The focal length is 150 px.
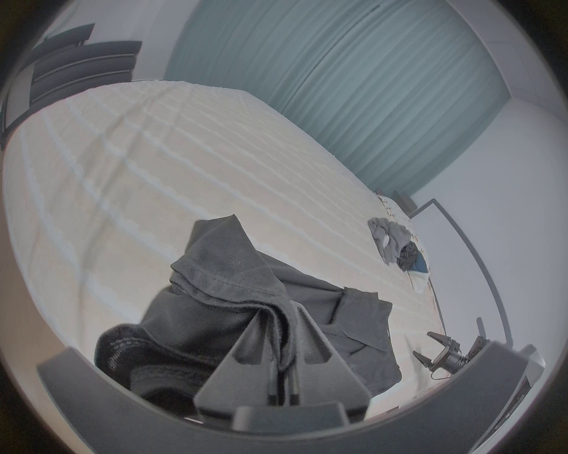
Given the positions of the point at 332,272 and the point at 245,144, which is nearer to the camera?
the point at 332,272

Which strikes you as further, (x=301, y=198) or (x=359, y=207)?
(x=359, y=207)

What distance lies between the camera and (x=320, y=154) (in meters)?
0.872

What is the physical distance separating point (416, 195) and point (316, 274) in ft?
6.353

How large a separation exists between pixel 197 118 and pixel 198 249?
1.333ft

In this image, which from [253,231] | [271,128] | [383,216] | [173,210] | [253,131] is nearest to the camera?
[173,210]

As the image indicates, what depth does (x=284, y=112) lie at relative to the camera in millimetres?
1235

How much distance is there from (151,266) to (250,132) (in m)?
0.493

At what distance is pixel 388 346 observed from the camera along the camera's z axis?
217 mm

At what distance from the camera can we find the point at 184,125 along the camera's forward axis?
0.285 m

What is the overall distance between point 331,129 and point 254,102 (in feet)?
2.559

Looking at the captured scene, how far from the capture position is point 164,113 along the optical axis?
0.263m

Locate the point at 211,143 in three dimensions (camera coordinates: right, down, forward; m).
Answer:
(-0.166, -0.192, 0.305)

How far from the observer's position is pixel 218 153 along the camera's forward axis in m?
0.301

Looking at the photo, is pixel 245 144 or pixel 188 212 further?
pixel 245 144

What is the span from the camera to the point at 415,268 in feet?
1.939

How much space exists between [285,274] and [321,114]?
5.001 ft

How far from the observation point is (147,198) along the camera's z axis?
0.162 meters

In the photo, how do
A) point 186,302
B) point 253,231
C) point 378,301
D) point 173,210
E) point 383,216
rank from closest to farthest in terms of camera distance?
point 186,302, point 173,210, point 253,231, point 378,301, point 383,216

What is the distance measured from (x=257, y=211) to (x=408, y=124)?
1726mm

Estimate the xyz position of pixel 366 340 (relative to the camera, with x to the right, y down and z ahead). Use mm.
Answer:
(141, 193, 206)

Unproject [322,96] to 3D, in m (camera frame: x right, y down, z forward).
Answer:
(0.347, -1.174, 1.087)

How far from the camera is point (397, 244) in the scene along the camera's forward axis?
506 mm
